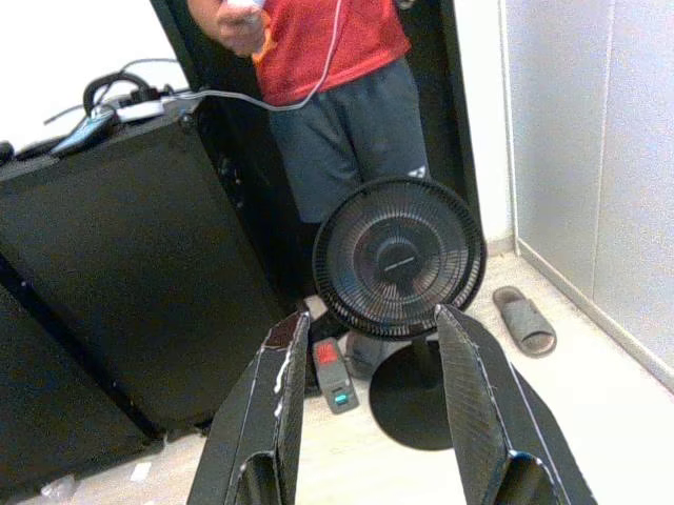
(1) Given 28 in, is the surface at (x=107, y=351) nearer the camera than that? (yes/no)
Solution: no
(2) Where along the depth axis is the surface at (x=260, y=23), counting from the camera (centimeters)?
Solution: 78.9
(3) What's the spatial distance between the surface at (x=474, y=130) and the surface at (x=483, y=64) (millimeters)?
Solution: 186
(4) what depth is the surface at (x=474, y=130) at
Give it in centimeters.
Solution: 129.5
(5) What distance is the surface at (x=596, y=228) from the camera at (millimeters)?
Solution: 1017
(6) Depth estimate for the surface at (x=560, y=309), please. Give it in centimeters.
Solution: 125.1
